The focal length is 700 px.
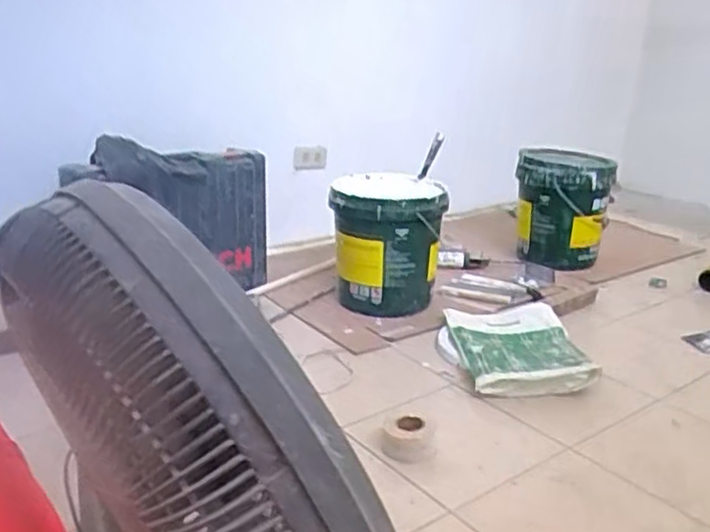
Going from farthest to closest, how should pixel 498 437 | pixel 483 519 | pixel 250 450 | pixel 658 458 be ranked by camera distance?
pixel 498 437, pixel 658 458, pixel 483 519, pixel 250 450

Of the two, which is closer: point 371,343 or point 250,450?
point 250,450

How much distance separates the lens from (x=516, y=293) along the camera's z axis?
209.0 cm

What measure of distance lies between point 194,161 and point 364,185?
59.3cm

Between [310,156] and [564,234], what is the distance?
40.28 inches

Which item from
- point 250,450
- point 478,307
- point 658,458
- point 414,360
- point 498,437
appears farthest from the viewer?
point 478,307

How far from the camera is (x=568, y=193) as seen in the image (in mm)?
2386

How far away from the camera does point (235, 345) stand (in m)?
0.46

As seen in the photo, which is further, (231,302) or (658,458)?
(658,458)

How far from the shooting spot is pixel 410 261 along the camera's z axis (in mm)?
1963

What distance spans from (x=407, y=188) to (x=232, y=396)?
6.414 ft

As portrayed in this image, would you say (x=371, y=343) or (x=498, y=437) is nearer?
(x=498, y=437)

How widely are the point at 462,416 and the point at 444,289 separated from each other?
687 mm

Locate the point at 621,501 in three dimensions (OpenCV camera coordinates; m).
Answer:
(0.456, 0.403, 1.178)

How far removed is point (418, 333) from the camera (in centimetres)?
186.2

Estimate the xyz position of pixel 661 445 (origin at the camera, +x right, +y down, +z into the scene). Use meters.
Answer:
(0.588, 0.346, 1.320)

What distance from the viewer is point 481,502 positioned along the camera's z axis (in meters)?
1.16

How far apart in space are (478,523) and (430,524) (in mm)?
79

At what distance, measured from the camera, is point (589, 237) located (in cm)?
227.8

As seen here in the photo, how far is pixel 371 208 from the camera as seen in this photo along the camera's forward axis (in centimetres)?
188.8

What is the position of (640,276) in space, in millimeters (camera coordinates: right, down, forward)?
(935, 34, 2250)

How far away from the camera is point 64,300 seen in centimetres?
50.2

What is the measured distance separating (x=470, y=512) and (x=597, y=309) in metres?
1.16
